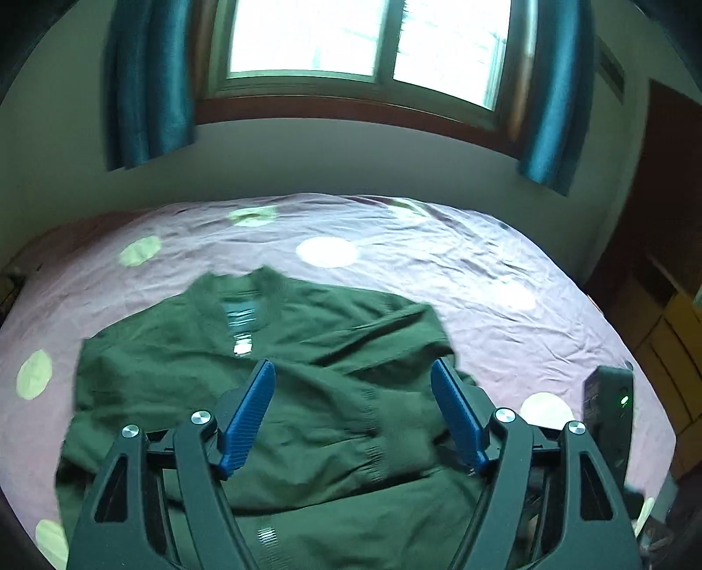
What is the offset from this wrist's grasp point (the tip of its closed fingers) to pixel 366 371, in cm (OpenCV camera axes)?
(1.4, 5.0, 15.2)

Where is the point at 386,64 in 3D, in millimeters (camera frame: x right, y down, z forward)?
(107, -734, 625)

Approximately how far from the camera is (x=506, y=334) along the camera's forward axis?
393 mm

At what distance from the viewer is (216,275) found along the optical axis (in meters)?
0.368

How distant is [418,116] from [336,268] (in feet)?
2.039

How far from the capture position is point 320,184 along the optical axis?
765mm

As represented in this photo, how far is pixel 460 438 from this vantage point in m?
0.076

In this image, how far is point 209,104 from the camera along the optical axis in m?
0.531

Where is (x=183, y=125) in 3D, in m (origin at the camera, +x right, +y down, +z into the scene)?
(-0.435, -0.430, 0.483)

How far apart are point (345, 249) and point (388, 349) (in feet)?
0.837

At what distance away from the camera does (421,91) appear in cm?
70.3

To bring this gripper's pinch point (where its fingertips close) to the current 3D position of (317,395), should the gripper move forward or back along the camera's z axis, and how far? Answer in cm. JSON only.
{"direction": "forward", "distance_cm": 11.6}

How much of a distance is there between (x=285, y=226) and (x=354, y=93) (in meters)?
0.519

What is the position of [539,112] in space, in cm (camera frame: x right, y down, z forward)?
(73.3, -71.0, 67.9)

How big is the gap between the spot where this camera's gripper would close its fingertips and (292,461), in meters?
0.124

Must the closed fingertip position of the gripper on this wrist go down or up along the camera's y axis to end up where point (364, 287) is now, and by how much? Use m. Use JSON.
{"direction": "up", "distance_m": 0.043}

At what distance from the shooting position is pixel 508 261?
56.7 centimetres

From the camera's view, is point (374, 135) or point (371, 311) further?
point (374, 135)

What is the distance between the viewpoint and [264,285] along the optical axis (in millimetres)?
394

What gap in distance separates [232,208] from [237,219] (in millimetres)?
61

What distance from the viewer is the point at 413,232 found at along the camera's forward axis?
23.21 inches

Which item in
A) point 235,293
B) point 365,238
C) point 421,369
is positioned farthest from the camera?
point 365,238

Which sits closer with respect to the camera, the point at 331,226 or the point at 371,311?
the point at 371,311

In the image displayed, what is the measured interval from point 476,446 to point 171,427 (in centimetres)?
25.8

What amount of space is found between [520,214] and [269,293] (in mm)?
1169

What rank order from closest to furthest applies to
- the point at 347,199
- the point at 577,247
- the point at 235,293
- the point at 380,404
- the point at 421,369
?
the point at 380,404
the point at 421,369
the point at 235,293
the point at 347,199
the point at 577,247

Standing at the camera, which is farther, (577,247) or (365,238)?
(577,247)
